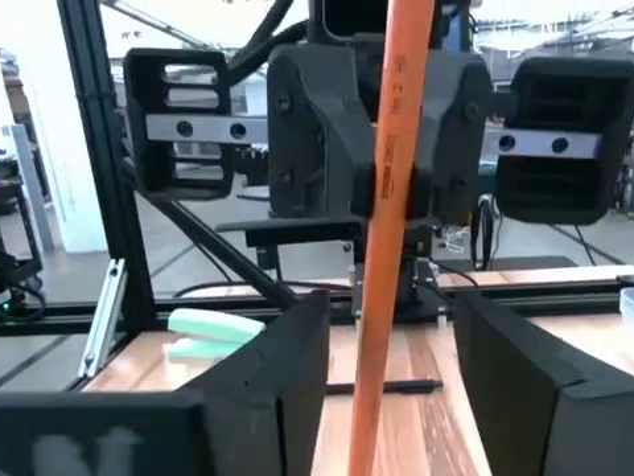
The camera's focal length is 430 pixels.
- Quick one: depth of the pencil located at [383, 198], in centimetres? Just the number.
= 9.7
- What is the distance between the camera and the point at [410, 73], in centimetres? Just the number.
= 8.6
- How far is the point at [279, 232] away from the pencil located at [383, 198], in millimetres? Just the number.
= 848
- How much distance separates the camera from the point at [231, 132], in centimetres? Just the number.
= 17.0
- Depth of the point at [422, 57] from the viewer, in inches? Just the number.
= 3.4
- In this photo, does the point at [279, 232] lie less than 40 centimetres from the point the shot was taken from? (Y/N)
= N
